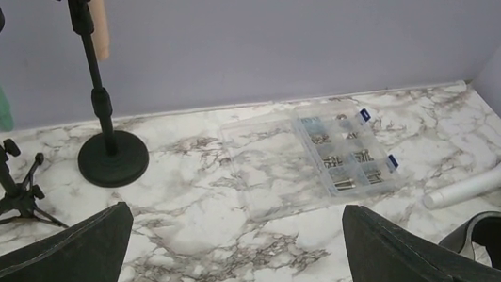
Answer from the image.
Which direction and how far sideways to align the fingertips with the marble seen at [213, 279]? 5.2 centimetres to the left.
What's the depth to the microphone seen at [103, 41]? 47.0 centimetres.
What's the approach distance from the fingertips to the marble seen at [213, 279]? 13.1 centimetres.
How far laterally do the gripper fingers have to travel to be aligned with the microphone seen at [103, 41]? 18.8 centimetres to the left.
